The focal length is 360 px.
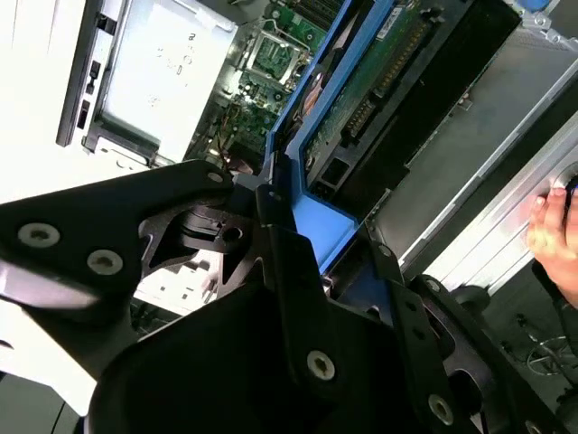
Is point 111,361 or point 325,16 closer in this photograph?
point 111,361

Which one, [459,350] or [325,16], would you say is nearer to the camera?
[459,350]

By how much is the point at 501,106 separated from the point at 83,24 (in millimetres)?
379

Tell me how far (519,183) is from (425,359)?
513 millimetres

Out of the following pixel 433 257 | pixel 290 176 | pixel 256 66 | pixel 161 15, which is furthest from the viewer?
pixel 256 66

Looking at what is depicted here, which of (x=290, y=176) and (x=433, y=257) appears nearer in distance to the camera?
(x=290, y=176)

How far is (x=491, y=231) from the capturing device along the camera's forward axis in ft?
1.744

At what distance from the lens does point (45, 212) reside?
0.070m

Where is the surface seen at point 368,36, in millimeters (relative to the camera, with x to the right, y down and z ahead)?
(31, -68, 135)

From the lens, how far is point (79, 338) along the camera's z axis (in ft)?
0.211

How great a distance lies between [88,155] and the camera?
309mm

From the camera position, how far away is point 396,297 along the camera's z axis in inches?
3.83

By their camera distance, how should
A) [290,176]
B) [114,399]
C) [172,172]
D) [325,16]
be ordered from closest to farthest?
[114,399] < [172,172] < [290,176] < [325,16]

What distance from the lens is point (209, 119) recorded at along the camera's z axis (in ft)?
1.403

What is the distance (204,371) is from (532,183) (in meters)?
0.563

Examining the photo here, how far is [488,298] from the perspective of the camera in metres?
0.583

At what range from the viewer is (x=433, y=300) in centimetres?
11.5

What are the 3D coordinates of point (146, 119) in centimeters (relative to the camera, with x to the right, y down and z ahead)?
(-12.1, -8.2, 30.4)

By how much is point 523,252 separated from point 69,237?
24.84 inches

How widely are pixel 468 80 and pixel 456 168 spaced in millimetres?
279

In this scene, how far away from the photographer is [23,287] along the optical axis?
62mm

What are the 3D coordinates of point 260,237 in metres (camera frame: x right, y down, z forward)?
(-0.008, 0.006, 0.101)

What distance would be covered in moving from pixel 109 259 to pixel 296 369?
41 millimetres
